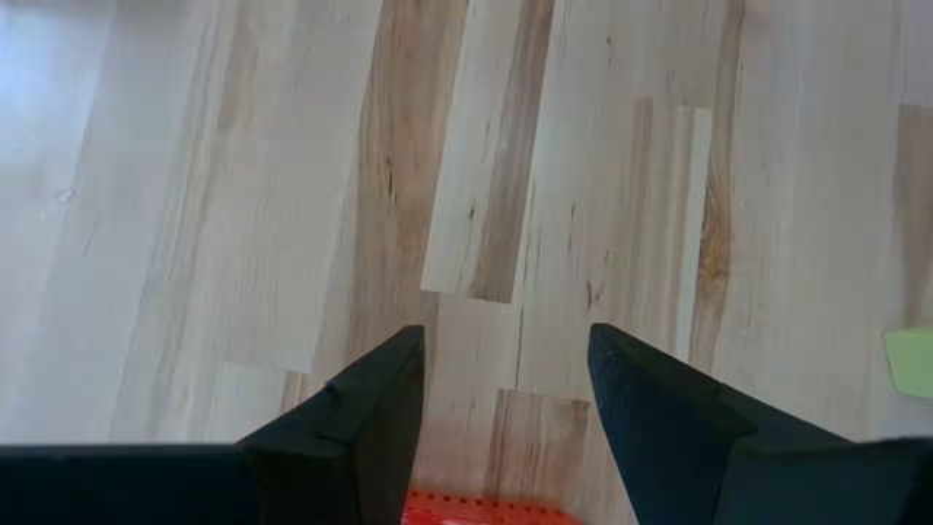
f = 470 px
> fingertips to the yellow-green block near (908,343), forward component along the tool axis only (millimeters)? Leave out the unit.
95
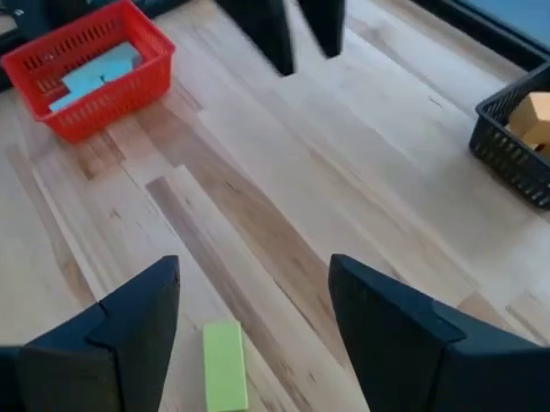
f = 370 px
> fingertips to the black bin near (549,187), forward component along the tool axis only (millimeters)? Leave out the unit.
193
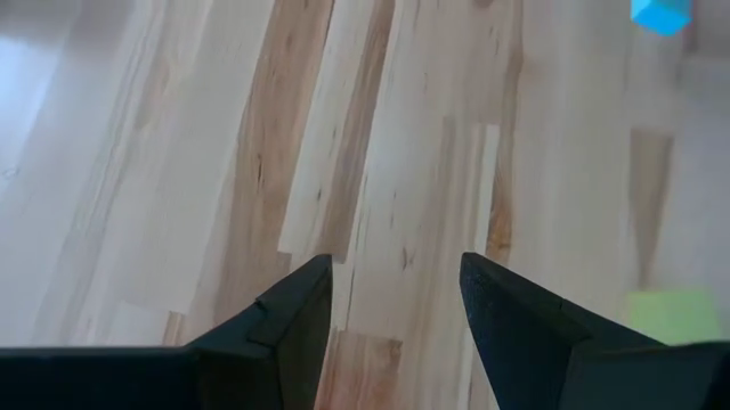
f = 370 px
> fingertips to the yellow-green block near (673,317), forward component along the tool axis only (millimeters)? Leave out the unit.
102
